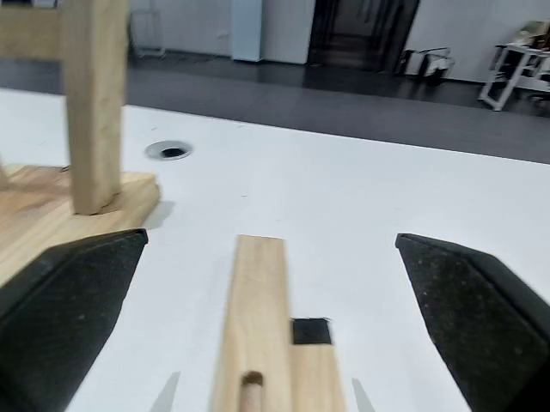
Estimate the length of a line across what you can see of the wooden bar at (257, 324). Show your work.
Actual size ≈ 3.4 cm
Opposite edges: (225, 324), (290, 324)
Size in the image = 290 - 225 = 65 px
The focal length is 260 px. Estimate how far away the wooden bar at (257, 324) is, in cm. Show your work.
Distance from the camera = focal length · actual size / size in the image = 260 · 3.4 / 65 = 13.6 cm
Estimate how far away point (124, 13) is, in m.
0.15
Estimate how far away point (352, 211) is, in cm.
25.4
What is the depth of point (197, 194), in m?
0.26
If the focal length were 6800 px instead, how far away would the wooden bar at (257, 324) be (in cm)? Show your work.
Distance from the camera = focal length · actual size / size in the image = 6800 · 3.4 / 65 = 355.7 cm
